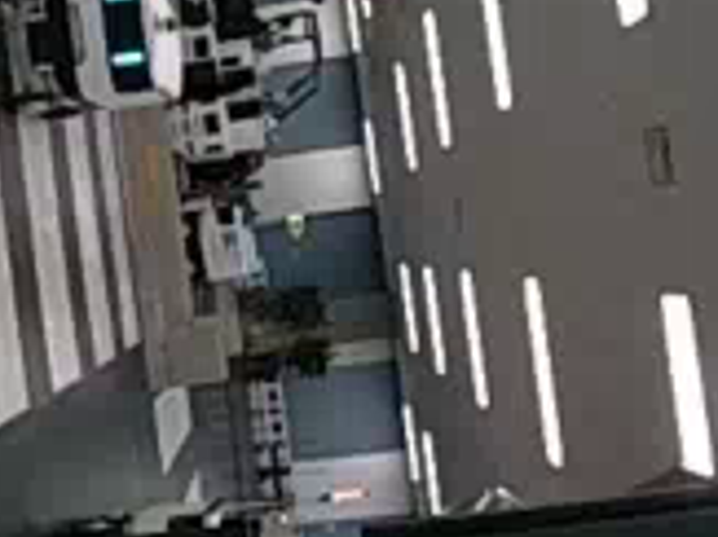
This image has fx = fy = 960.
[request] Measure how far pixel (521,33) and pixel (548,341) are from each other. Use meters.
[reply] Looks like 2.0m.
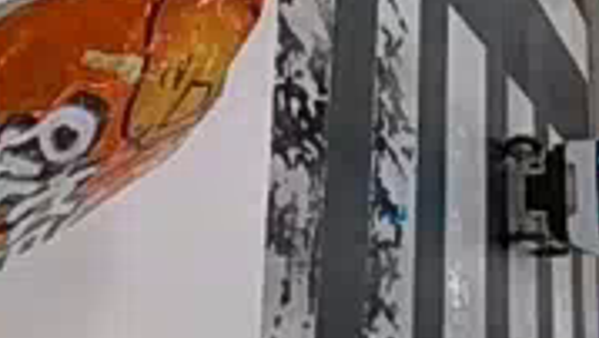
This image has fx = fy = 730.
[request] Measure how far pixel (202,319) and pixel (343,292) are from each other. Use meters.
[reply] Looks like 1.8m.
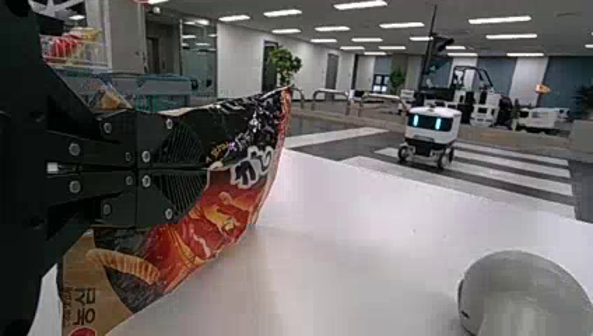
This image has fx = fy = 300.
[request] Measure how far pixel (520,167) and pixel (508,137) are from each other. Use meters.
[reply] Looks like 2.2m.
